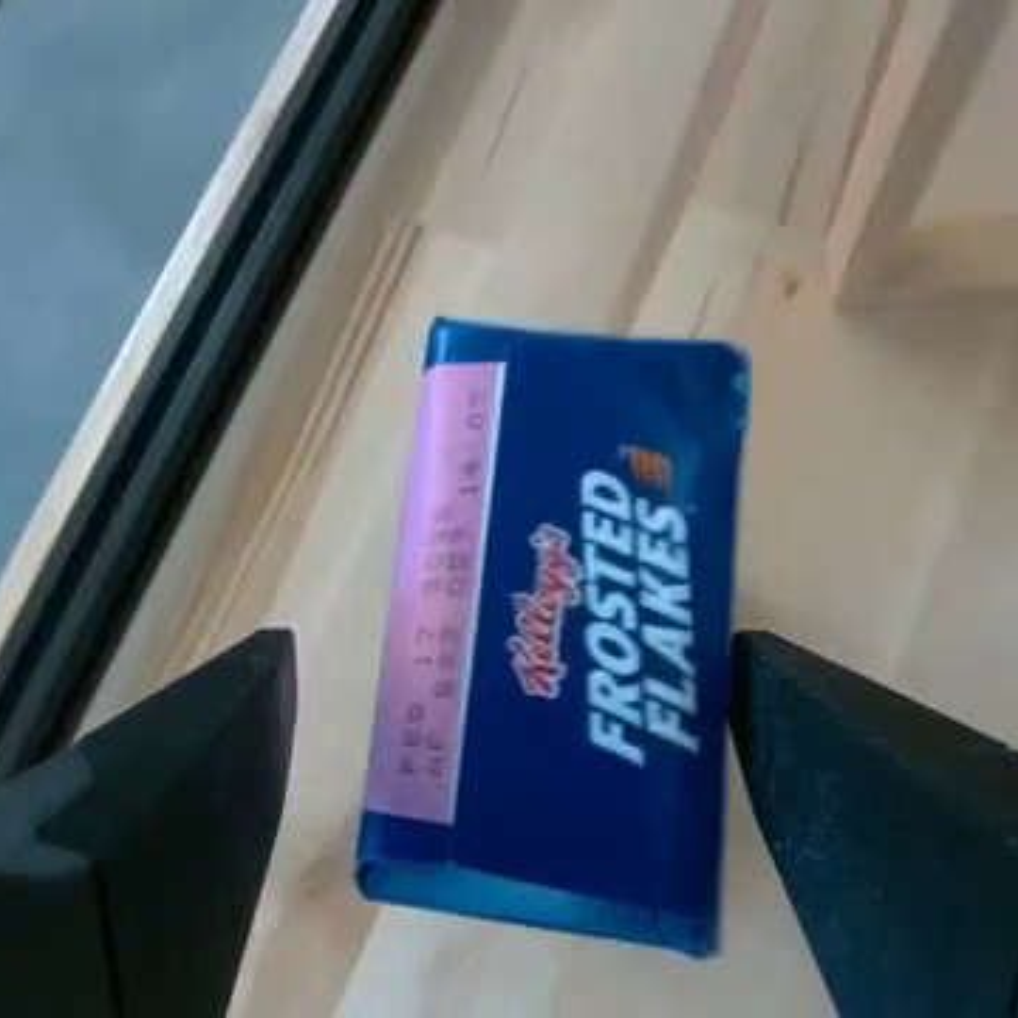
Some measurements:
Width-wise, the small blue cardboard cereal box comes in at 38 millimetres.
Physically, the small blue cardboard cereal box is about 67 millimetres in length.
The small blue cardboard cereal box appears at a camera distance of 100 millimetres.
